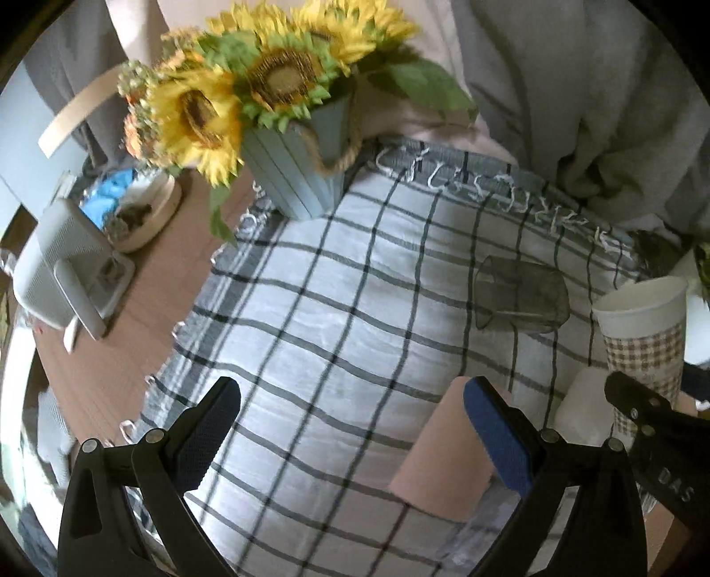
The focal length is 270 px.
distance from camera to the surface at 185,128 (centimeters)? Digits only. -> 14.7
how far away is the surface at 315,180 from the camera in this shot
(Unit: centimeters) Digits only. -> 27.7
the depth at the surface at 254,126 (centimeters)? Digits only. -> 14.2
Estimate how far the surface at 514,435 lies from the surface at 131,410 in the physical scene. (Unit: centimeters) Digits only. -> 39.9
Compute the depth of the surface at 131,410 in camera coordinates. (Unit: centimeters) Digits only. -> 24.9
